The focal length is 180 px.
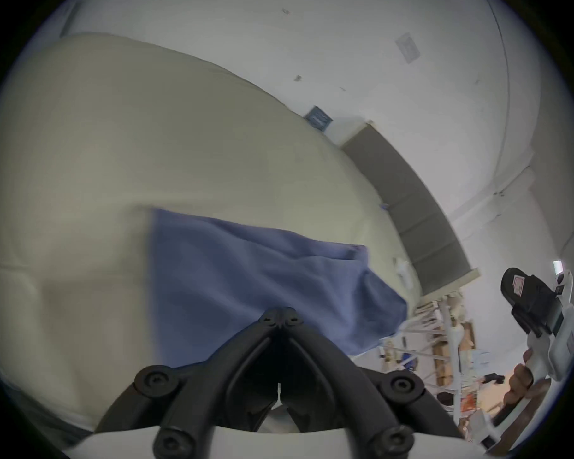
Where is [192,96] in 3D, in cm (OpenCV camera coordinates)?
(-22.1, -31.7, 30.6)

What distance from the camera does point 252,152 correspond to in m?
0.327

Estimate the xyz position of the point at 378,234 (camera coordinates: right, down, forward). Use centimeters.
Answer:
(33.9, 1.7, 60.7)

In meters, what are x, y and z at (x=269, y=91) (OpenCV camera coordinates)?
(-0.102, -0.816, 0.852)

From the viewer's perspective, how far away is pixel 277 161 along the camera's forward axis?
0.374 meters

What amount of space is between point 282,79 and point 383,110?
0.805m

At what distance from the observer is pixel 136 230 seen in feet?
0.398

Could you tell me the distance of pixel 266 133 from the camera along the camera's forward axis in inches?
16.89

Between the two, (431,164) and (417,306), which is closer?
(417,306)

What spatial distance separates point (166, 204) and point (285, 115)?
0.749 m

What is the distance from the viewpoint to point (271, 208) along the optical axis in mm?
273

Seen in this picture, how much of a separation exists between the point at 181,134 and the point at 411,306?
83.6 centimetres

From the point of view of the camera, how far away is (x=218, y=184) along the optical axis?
0.732ft

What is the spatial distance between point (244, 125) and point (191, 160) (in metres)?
0.229

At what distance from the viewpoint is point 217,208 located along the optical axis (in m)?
0.202

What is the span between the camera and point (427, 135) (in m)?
1.267

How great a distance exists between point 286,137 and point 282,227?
1.237 ft

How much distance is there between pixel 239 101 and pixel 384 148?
0.916 meters

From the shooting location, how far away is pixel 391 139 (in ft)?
4.300

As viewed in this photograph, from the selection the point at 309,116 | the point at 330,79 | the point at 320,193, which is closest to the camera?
the point at 320,193

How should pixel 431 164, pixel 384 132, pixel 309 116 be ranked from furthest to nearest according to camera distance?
pixel 431 164 > pixel 384 132 > pixel 309 116

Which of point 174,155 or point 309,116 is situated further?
point 309,116

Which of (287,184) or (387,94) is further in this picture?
(387,94)
